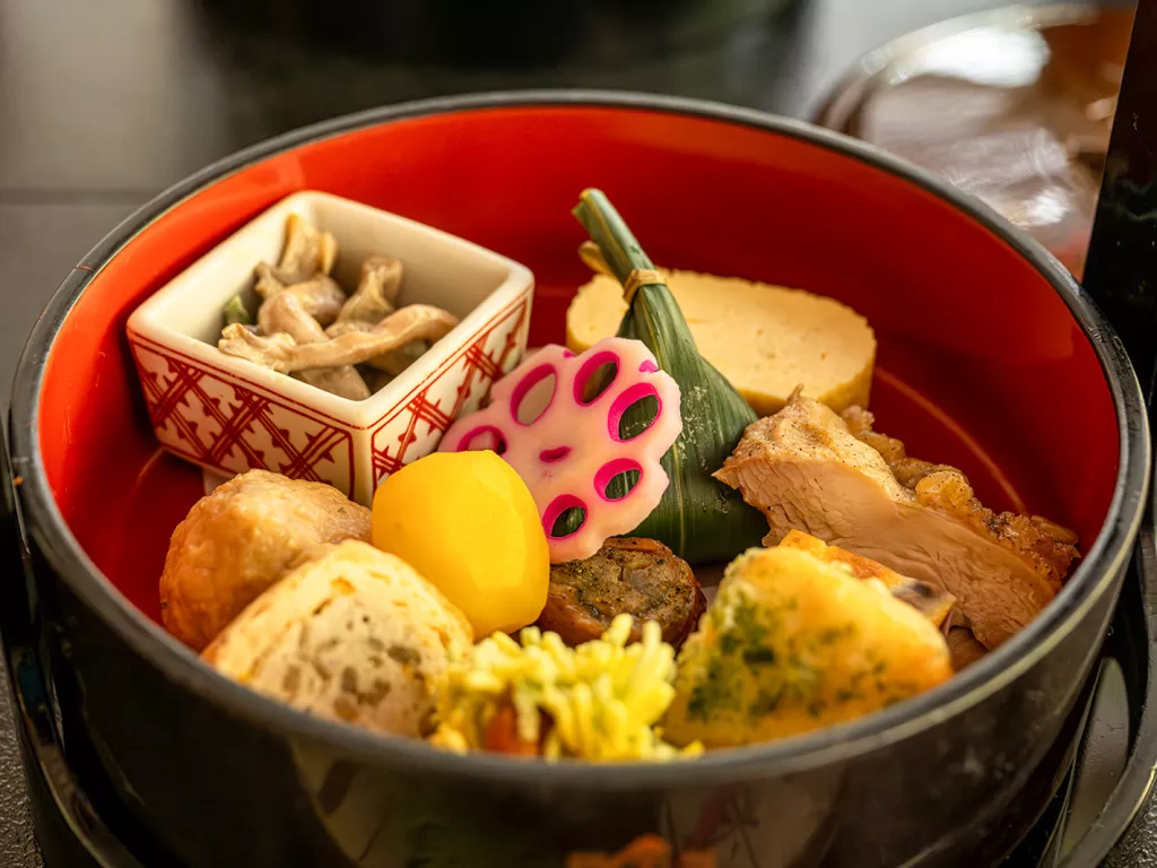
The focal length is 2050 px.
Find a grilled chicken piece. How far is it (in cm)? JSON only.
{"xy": [899, 515], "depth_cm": 30.8}
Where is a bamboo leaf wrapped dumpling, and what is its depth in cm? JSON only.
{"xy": [703, 401], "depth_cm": 32.6}
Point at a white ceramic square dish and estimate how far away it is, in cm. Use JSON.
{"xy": [304, 414], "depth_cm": 31.6}
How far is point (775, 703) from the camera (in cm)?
25.2
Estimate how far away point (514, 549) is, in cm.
28.8
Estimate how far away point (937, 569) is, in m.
0.31
